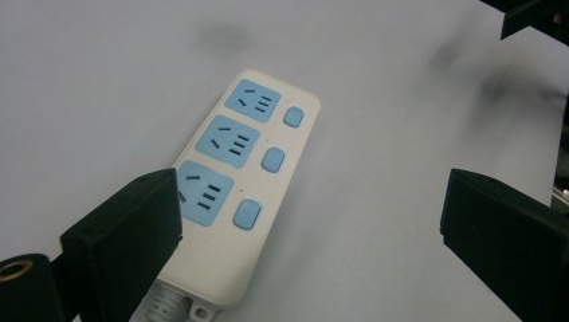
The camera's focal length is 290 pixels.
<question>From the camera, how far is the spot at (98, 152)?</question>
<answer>about 20.4 cm</answer>
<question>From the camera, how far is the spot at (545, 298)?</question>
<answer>about 6.1 cm</answer>
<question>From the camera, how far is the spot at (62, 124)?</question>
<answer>about 21.0 cm</answer>
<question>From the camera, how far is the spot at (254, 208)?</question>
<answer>about 17.3 cm</answer>
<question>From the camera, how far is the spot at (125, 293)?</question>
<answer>about 6.5 cm</answer>
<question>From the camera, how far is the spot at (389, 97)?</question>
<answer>about 29.5 cm</answer>
